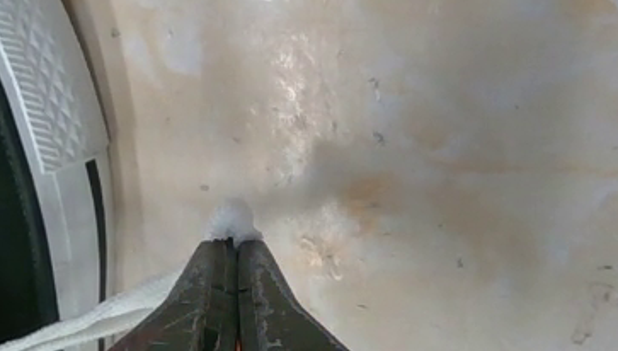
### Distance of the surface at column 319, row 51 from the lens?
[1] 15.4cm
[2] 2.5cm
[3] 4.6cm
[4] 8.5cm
1

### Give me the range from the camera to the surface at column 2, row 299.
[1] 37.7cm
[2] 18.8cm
2

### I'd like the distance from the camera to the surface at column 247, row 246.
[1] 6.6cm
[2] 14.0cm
2

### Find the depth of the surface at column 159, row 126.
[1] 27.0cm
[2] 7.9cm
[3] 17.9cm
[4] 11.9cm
3

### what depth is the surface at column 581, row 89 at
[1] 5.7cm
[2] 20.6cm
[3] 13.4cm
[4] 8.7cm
3

